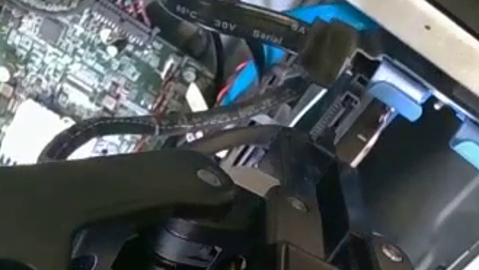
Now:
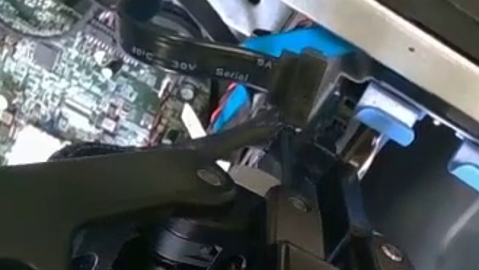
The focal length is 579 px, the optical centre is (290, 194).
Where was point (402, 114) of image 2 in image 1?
[411, 91]
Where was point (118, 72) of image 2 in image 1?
[123, 51]
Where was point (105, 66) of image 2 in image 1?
[110, 44]
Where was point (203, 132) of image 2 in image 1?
[208, 109]
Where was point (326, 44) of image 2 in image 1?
[350, 18]
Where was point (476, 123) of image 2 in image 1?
out of view
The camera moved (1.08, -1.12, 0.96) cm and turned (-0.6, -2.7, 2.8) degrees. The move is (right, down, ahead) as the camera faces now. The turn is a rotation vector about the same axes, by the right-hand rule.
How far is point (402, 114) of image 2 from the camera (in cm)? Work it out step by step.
In image 1: (411, 91)
Lens distortion: small
Corrected for the turn = (411, 91) rotated by (0.6, 2.7, -2.8) degrees = (435, 77)
Disparity in y = 77 - 114 = -37 px
Pixels from centre = 77 - 194 = -117 px
Depth = (focal length * move down - pixels from centre * move ahead) / disparity = (579 * (-1.12) - (-117) * 0.96) / (-37) = (-648.48 - (-112.32)) / (-37) = -536.16 / (-37) = 14.5 cm
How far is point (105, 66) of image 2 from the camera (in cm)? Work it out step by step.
In image 1: (110, 44)
Lens distortion: small
Corrected for the turn = (110, 44) rotated by (0.6, 2.7, -2.8) degrees = (132, 48)
Disparity in x = 132 - 105 = 27 px
Pixels from centre = 132 - 290 = -158 px
Depth = (focal length * move right - pixels from centre * move ahead) / disparity = (579 * 1.08 - (-158) * 0.96) / 27 = (625.32 - (-151.68)) / 27 = 777 / 27 = 28.8 cm
